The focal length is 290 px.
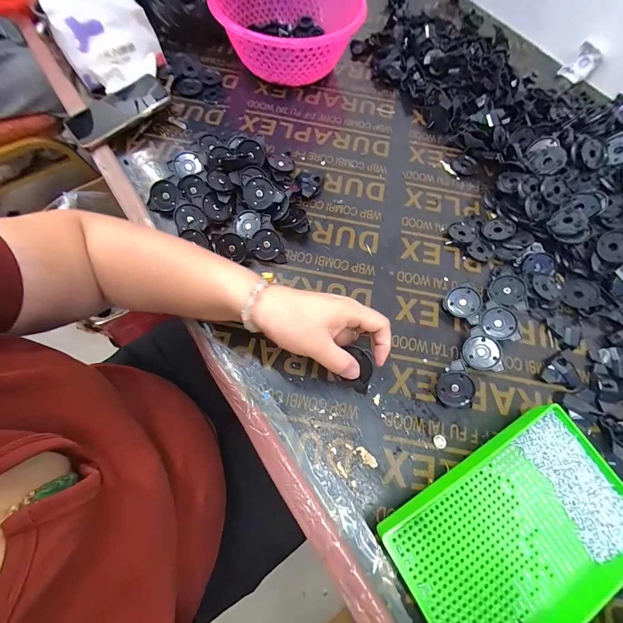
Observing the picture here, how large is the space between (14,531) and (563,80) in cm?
103.7

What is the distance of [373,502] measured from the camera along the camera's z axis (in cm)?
32.0

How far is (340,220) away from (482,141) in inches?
11.11

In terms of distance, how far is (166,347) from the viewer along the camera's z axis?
50.1 cm

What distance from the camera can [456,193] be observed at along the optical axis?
1.593 feet

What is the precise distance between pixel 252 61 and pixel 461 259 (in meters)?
0.475

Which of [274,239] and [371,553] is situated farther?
[274,239]

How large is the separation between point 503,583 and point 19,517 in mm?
409

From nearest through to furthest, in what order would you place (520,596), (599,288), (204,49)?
(520,596) < (599,288) < (204,49)

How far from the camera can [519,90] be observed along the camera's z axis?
1.666 feet

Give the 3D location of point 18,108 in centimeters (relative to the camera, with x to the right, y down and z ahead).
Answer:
(-87.2, -60.5, 86.8)

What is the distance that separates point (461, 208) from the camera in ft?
1.551

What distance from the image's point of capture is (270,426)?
1.103 feet

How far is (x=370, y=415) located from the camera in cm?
35.3

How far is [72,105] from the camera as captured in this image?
48.7 cm

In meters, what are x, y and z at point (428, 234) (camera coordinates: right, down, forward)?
(0.183, -0.120, 0.453)

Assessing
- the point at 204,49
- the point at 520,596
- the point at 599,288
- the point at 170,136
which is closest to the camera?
the point at 520,596

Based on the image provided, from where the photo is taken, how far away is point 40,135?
2.868ft

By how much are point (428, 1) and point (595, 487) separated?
1009mm

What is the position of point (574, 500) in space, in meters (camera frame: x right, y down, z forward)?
(0.282, 0.203, 0.313)

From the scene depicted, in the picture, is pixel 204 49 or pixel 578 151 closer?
pixel 578 151

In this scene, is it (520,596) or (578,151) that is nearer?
(520,596)

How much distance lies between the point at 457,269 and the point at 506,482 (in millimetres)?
273
